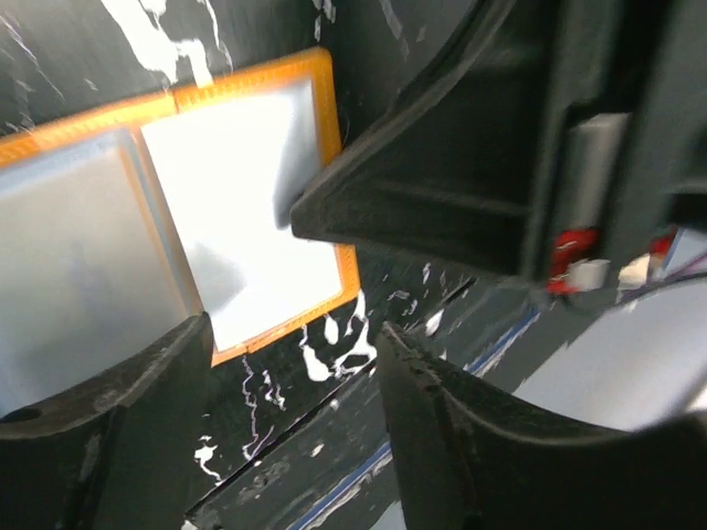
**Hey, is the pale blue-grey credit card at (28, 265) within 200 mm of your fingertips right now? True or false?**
True

